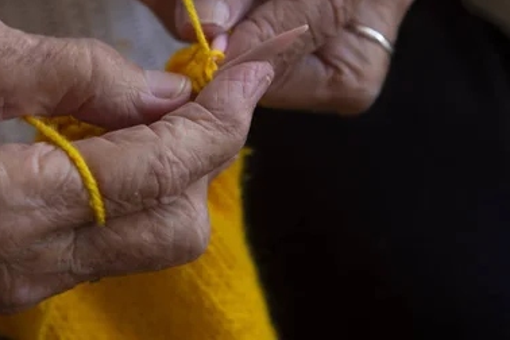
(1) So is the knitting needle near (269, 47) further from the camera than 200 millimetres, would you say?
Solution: yes
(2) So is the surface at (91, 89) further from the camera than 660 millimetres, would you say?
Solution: no
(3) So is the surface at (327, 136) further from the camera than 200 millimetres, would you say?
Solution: yes
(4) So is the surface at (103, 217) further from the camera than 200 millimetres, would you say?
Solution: yes
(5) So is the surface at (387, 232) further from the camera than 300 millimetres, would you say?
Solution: yes
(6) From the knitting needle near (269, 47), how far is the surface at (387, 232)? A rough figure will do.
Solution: 11 centimetres
